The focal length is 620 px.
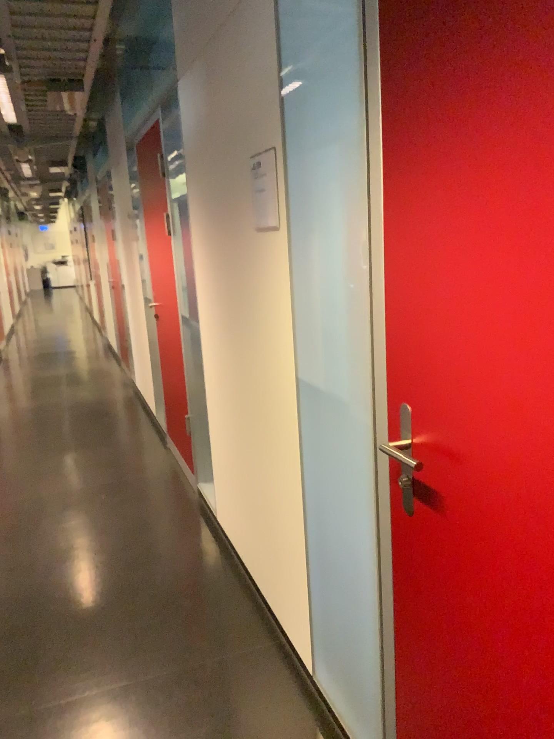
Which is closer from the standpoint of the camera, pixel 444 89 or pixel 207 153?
pixel 444 89

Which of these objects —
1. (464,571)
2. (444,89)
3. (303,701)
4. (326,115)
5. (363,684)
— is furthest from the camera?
(303,701)

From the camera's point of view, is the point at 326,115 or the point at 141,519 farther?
the point at 141,519

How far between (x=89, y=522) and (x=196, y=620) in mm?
1144

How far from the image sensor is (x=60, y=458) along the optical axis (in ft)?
14.2

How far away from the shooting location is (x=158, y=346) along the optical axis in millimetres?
4340

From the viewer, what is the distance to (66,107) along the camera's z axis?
3389mm

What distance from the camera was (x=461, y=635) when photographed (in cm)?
112

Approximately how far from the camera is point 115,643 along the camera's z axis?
7.57ft

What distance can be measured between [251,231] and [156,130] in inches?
73.7

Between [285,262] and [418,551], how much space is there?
87 centimetres

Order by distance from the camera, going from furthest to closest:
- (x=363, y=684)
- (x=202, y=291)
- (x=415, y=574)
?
1. (x=202, y=291)
2. (x=363, y=684)
3. (x=415, y=574)

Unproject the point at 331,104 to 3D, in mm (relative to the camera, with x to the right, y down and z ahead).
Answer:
(122, -561, 1347)

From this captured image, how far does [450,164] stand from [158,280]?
3.15 m

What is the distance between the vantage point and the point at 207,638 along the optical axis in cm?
231

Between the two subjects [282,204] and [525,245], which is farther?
[282,204]

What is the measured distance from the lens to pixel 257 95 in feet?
5.92

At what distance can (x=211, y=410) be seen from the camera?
3.02 metres

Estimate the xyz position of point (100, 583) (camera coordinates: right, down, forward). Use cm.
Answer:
(-77, 98, 272)

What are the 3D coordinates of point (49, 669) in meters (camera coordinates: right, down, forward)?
(-0.81, 1.10, 2.20)

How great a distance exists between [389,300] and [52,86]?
266cm

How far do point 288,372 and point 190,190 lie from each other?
4.08 ft

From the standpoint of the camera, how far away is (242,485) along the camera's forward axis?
2.55 meters
